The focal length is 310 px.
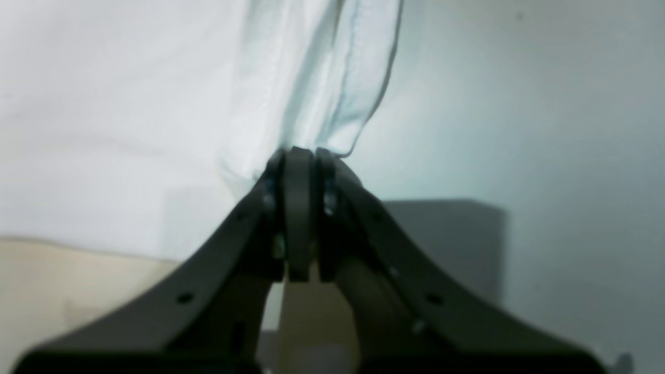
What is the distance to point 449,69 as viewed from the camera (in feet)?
0.34

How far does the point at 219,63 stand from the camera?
13.4 centimetres

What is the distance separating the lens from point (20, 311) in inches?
6.39

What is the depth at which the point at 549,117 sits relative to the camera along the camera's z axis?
0.10m

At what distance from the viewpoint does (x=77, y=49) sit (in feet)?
0.47

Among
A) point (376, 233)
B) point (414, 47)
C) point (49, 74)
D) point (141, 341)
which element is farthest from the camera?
point (49, 74)

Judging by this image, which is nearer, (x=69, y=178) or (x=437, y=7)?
(x=437, y=7)

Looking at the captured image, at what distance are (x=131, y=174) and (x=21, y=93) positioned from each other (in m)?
0.07

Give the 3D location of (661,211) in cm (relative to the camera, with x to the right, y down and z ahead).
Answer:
(9.9, 0.7, 9.3)

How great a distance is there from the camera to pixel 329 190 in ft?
0.32

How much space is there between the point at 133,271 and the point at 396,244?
13.6 cm

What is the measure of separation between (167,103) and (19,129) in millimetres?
83

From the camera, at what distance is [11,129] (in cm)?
15.2

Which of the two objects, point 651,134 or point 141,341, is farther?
point 651,134

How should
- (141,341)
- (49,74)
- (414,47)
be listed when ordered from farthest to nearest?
1. (49,74)
2. (414,47)
3. (141,341)

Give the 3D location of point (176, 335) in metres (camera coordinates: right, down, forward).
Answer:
(-0.025, 0.023, 0.048)

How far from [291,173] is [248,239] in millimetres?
28

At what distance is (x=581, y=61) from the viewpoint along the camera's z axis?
0.313 feet

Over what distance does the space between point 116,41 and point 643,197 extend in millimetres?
210

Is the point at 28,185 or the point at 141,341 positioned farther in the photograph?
the point at 28,185

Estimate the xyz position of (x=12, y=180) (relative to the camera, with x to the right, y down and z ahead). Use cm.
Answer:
(-16.3, -0.3, 15.4)

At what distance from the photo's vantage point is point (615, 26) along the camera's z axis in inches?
3.69

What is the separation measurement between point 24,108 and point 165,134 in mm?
80
